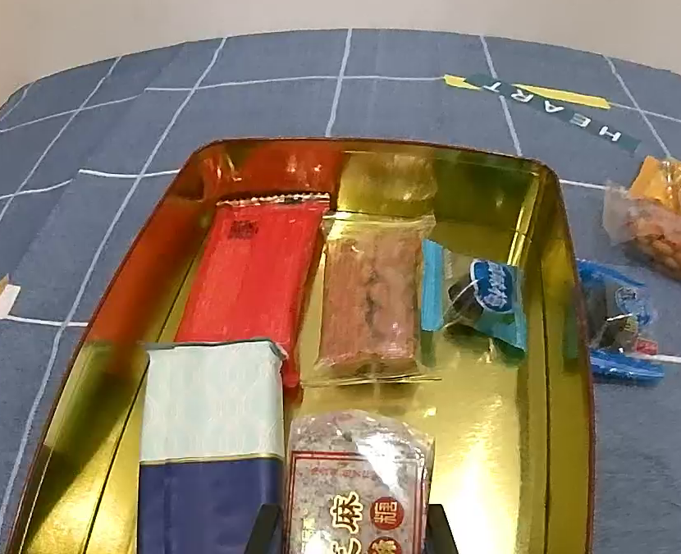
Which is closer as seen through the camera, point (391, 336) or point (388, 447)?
point (388, 447)

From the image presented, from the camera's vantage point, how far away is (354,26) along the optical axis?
18.34 inches

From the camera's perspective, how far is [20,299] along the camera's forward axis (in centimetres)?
25.3

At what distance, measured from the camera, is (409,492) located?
0.10m

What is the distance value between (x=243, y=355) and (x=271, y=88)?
27.4 centimetres

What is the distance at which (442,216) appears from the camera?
26.1 centimetres

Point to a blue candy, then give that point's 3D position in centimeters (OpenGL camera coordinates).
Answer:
(475,292), at (5.5, -0.5, -20.3)

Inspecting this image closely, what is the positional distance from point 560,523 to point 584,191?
0.21m

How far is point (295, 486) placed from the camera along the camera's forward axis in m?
0.10

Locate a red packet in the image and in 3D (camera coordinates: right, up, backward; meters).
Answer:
(248,268), at (-0.043, 0.005, -0.234)

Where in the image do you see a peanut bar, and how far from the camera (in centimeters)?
[680,239], 22.9 centimeters

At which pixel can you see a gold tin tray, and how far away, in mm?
[551,408], 185 mm

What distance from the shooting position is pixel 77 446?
0.533 feet

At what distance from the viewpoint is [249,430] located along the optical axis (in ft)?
0.56

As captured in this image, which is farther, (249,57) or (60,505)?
(249,57)

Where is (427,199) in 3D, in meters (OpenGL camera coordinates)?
(0.043, 0.040, -0.255)

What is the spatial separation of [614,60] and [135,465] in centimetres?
52.8

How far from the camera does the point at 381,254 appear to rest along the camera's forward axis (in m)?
0.23

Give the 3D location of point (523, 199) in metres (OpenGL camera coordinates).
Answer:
(0.088, 0.041, -0.236)

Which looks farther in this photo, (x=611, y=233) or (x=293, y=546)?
(x=611, y=233)

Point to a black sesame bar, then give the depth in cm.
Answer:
(356, 540), 9.3 cm

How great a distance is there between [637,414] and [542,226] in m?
0.10

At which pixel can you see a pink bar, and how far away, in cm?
[367,305], 20.9 cm
